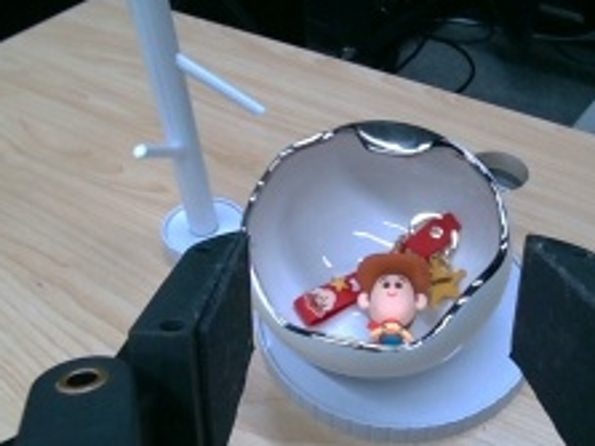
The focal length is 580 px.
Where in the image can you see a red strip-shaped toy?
[438, 236]

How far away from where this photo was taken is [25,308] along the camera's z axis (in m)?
0.382

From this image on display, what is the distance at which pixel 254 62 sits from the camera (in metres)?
0.591

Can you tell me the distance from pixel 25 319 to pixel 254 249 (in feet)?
0.566

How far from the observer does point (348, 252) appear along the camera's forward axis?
1.122ft

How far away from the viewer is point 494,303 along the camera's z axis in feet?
0.870

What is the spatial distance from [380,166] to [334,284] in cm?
7.3

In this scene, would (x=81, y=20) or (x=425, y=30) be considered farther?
(x=425, y=30)

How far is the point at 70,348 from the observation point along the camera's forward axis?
35.5 centimetres

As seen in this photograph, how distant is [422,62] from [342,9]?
30.8cm

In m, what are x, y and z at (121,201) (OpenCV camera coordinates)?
(-0.133, -0.016, 0.453)

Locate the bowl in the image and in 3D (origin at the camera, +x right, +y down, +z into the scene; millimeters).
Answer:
(332, 198), at (21, -14, 349)

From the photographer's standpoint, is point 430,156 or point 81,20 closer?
point 430,156

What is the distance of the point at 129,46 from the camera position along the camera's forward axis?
25.04 inches

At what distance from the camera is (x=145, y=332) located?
73mm

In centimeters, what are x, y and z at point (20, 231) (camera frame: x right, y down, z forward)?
(-20.2, 0.7, 43.7)

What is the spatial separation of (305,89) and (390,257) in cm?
28.2

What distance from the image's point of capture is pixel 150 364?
0.241 feet

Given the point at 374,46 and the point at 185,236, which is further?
the point at 374,46
